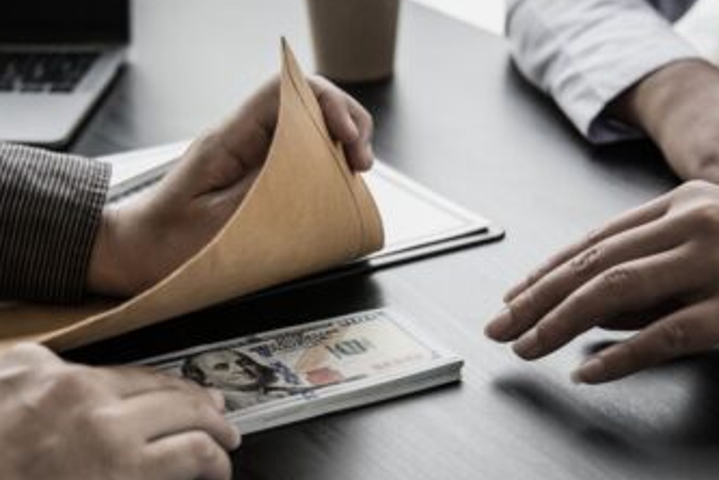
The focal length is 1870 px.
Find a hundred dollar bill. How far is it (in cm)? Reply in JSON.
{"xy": [314, 366], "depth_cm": 76.3}
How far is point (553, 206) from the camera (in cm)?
90.7
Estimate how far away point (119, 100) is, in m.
1.07
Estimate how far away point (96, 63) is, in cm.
111.3
